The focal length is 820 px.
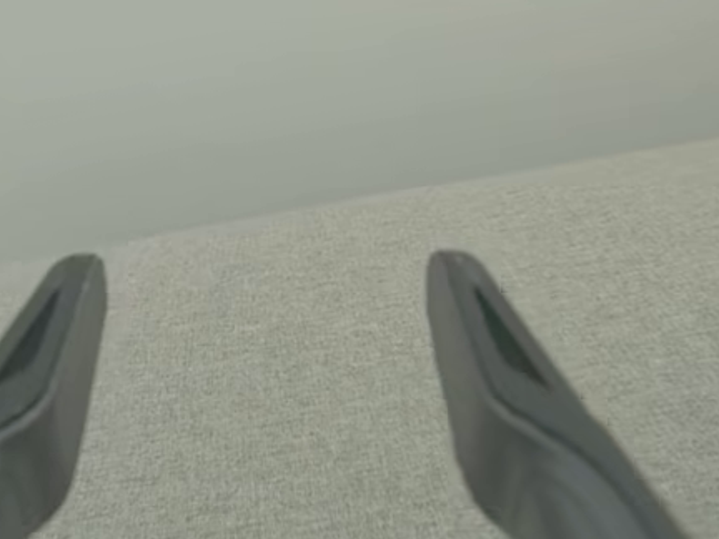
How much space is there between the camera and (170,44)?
0.642 meters

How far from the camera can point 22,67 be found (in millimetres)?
645

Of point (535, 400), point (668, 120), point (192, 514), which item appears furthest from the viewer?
point (668, 120)

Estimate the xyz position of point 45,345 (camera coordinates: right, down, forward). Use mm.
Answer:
(-34, 8, 86)

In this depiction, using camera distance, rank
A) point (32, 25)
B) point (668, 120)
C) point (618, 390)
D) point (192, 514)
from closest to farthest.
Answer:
1. point (192, 514)
2. point (618, 390)
3. point (32, 25)
4. point (668, 120)

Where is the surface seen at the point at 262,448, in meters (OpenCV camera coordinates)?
(-0.035, 0.065, 0.298)

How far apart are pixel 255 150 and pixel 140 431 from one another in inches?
16.61

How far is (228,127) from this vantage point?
688mm

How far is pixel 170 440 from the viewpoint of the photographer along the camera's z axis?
30.8cm

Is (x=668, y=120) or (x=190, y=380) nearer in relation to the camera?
(x=190, y=380)

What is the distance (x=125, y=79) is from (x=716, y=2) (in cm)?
46.8

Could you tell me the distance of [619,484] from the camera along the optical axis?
0.250 feet

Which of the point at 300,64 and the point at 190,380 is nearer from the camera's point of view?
the point at 190,380

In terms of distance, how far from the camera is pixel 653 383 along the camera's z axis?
1.000 feet

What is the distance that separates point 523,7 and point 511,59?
0.042 meters

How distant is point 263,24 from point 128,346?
363mm

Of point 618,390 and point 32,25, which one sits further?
point 32,25

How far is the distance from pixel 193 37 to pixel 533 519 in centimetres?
61.9

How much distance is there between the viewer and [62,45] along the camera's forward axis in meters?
0.638

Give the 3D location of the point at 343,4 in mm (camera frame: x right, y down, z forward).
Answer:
(-11, -210, 634)

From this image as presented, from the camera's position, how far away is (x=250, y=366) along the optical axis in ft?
1.111

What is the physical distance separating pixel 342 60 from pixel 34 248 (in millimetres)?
344

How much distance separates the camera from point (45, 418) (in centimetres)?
7.9
